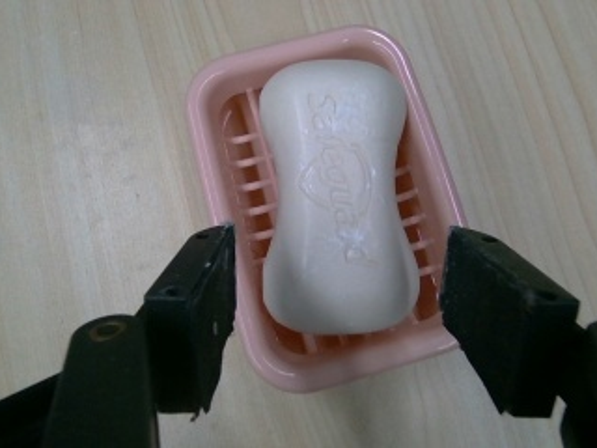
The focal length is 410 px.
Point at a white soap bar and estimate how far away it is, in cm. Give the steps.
Location: (338, 196)
Opposite edges: (336, 60), (342, 334)
Apparent span = √((342 − 336)² + (334 − 60)²) = 274 px
True span ≈ 8.8 cm
Depth = focal length × true span ÷ apparent span = 410 × 8.8 ÷ 274 = 13.2 cm
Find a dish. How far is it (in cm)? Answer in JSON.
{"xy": [204, 112], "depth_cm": 14.3}
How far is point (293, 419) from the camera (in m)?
0.160
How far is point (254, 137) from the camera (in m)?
0.158
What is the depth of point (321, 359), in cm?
13.6
